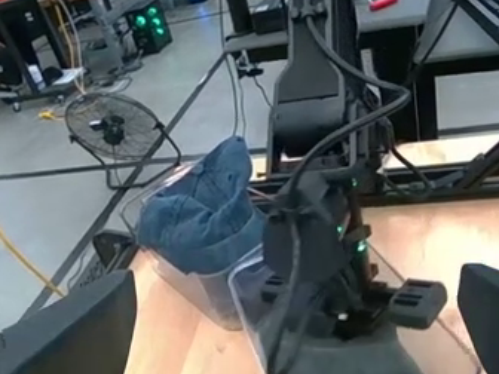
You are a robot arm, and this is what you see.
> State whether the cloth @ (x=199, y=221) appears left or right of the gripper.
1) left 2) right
1) left
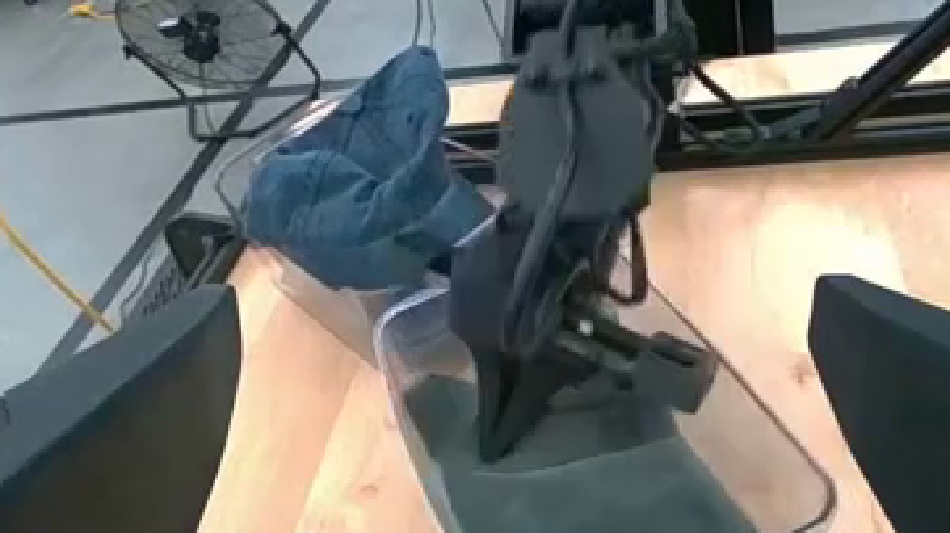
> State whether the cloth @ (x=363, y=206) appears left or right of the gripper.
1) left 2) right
1) left
